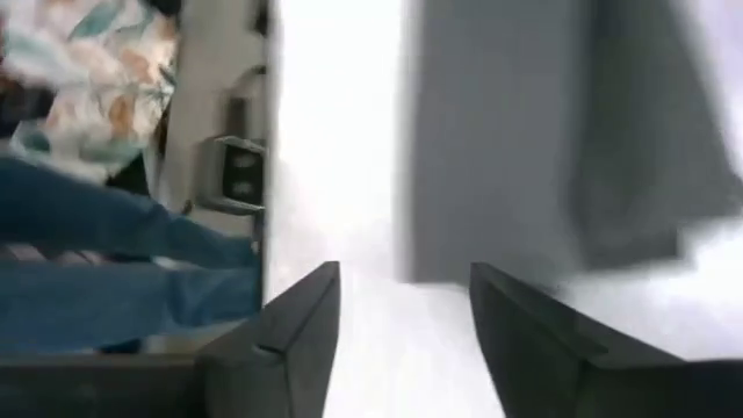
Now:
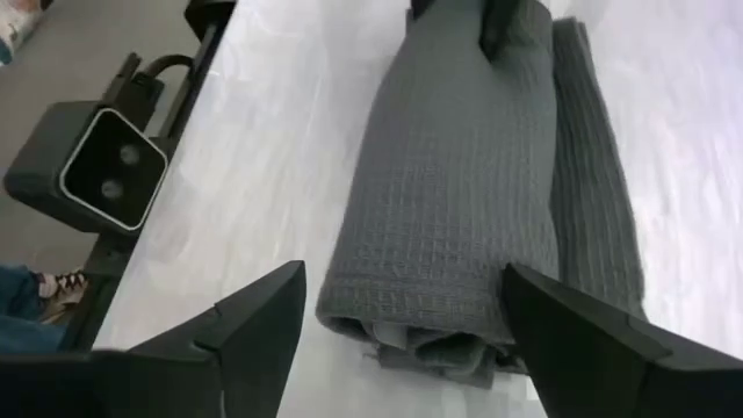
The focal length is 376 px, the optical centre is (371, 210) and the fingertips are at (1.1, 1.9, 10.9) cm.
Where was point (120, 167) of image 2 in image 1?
[243, 172]
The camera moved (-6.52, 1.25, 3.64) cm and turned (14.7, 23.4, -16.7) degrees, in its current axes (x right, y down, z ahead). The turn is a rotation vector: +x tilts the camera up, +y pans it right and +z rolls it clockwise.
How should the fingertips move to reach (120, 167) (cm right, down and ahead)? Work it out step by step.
Same point in image 1: (243, 172)
Lens distortion: small
Corrected for the turn = (243, 172) rotated by (-14.7, -23.4, 16.7) degrees = (41, 201)
Parallax in x = 41 − 120 = -79 px
Pixels from centre = 41 − 371 = -330 px
Depth = (focal length × move right − pixels from centre × move ahead) ÷ parallax = (376 × (-6.52) − (-330) × 3.64) ÷ (-79) = (-2451.52 − (-1201.2)) ÷ (-79) = -1250.32 ÷ (-79) = 15.8 cm
Right of the camera ≈ -10.7 cm
Down from the camera ≈ -1.8 cm
Offset = (right, down, depth) − fingertips = (-10.7, -1.8, 15.8) − (1.1, 1.9, 10.9) = (-11.8, -3.7, 4.9) cm
Between the fingers? no
